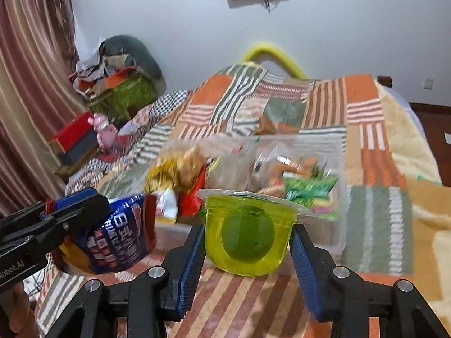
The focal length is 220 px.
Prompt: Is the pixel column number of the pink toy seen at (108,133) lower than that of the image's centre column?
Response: yes

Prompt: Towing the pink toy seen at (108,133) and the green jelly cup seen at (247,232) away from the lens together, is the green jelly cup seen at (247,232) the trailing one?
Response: yes

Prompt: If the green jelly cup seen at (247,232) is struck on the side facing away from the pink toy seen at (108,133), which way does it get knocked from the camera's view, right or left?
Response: left

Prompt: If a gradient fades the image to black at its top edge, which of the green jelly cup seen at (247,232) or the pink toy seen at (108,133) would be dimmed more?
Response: the pink toy

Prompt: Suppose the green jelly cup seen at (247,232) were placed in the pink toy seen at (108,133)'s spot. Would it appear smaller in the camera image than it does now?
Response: yes

